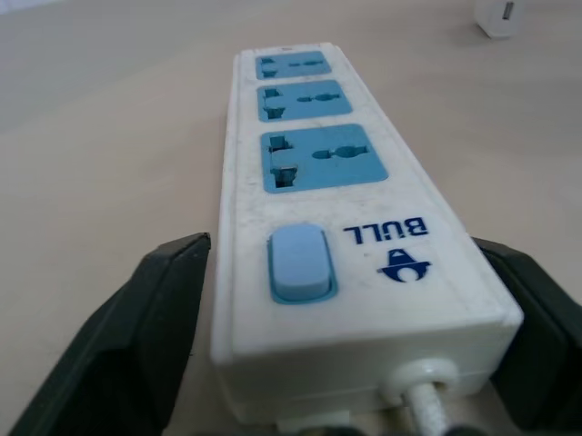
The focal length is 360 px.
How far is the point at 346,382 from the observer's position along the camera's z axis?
0.07 metres

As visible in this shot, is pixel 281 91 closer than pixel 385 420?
No

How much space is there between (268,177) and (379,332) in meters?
0.05

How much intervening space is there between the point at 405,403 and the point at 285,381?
2.4 centimetres

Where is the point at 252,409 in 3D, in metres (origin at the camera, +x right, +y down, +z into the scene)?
(-0.008, 0.039, 0.072)

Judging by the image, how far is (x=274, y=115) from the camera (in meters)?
0.13

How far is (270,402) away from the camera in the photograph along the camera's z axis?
0.07 metres

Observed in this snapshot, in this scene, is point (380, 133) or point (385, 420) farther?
point (380, 133)

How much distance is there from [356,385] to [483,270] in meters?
0.03

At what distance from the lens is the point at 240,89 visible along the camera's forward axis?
0.14 m

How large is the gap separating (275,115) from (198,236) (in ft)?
0.18

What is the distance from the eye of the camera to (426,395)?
0.217ft

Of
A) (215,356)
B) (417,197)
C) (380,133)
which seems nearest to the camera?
(215,356)

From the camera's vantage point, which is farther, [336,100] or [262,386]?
[336,100]

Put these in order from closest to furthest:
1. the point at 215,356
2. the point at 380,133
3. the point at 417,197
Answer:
the point at 215,356, the point at 417,197, the point at 380,133

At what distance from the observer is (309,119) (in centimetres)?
11.9

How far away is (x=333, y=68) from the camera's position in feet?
0.51

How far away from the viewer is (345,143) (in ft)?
0.34

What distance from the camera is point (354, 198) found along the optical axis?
3.41 inches

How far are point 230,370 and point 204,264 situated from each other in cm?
4.5

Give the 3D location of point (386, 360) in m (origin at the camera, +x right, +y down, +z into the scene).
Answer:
(0.018, 0.026, 0.067)

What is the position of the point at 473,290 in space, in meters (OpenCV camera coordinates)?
(0.034, 0.013, 0.066)

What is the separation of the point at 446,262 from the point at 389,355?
2.1 centimetres
